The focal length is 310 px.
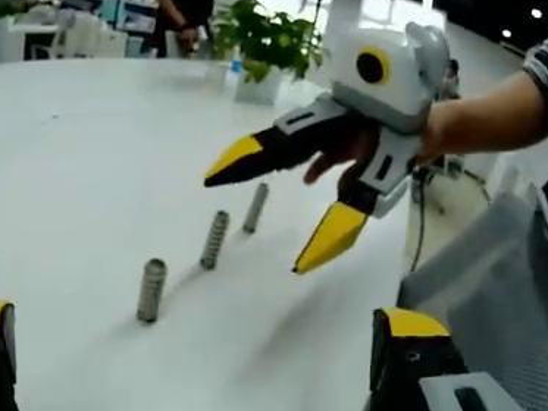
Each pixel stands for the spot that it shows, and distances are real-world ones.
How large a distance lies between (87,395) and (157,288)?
0.294ft

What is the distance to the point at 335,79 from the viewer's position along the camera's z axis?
0.759 ft

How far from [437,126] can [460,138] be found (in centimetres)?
4.5

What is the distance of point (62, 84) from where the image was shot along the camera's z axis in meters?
0.604

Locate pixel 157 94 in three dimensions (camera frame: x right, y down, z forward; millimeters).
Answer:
(-296, -288, 731)

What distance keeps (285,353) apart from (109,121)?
489mm

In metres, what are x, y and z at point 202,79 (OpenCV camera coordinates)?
(-0.251, -0.455, 1.042)

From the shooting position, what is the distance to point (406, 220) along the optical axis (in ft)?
1.657

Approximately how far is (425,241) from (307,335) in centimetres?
241.2

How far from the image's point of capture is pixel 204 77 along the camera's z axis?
109.7cm

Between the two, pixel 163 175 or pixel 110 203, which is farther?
pixel 163 175

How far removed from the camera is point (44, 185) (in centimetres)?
28.2

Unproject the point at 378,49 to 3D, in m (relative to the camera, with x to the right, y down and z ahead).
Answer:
(0.078, -0.103, 0.189)

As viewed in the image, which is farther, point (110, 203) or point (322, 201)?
point (322, 201)

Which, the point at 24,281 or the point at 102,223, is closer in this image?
the point at 24,281

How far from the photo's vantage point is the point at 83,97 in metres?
0.563

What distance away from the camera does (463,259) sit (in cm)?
30.3

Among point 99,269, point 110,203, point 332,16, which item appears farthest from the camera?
point 332,16

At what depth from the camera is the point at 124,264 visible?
0.242m

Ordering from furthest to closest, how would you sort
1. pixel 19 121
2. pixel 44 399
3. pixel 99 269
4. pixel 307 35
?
pixel 307 35 → pixel 19 121 → pixel 99 269 → pixel 44 399

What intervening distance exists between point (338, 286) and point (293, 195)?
0.579ft

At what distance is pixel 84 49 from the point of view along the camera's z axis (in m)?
2.064

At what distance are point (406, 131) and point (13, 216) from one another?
35.8cm
